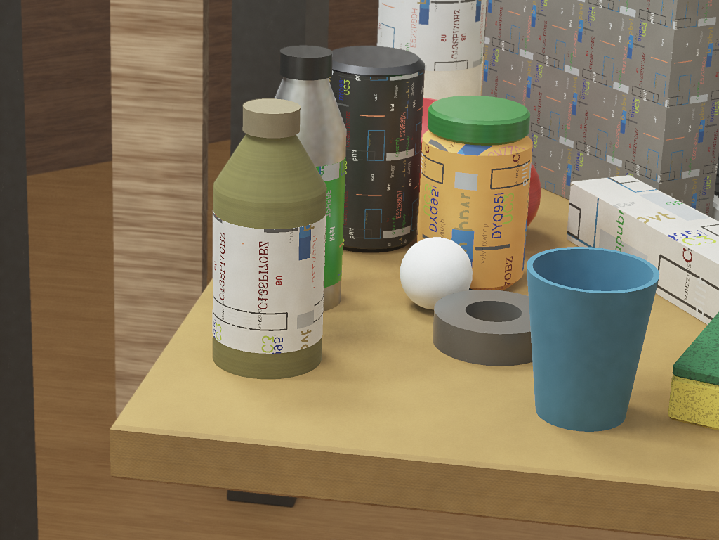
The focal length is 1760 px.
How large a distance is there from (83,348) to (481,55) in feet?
6.445

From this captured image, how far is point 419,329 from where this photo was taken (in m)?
1.012

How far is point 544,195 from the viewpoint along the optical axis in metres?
1.256

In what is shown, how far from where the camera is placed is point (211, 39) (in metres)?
4.483

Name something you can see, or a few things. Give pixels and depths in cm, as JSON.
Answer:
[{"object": "cup", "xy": [587, 333], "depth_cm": 86.6}, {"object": "bottle", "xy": [269, 249], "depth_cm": 91.3}]

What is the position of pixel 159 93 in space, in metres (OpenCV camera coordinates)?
(-0.304, -0.268, 2.669)

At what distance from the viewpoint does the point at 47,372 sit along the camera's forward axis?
317.9 centimetres

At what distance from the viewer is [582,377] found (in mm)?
878

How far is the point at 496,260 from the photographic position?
41.60 inches

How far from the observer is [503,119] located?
1032 mm

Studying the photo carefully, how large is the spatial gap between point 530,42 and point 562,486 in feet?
1.591

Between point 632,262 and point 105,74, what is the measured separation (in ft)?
11.575

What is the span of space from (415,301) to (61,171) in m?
3.373

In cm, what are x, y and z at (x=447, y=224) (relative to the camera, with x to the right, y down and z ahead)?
(5.3, -2.7, 105.1)

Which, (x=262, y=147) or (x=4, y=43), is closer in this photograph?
(x=262, y=147)

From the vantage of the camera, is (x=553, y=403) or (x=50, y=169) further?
(x=50, y=169)

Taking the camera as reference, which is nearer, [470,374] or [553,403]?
[553,403]

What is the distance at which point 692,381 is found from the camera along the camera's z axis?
2.940 feet
